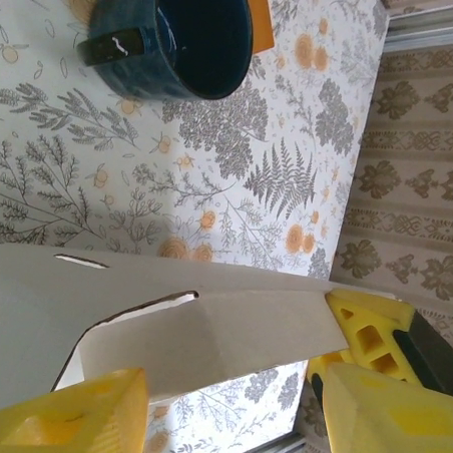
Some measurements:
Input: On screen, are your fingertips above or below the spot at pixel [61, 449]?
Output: Above
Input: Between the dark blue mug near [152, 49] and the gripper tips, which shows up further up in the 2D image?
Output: The dark blue mug near [152, 49]
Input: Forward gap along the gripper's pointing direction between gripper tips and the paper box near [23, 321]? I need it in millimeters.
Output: 27 mm
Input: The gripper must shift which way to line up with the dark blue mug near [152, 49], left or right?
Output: Left
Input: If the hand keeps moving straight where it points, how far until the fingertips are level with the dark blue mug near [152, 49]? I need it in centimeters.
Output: 18.7 cm
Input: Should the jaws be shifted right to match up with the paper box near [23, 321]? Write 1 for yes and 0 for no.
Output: 0
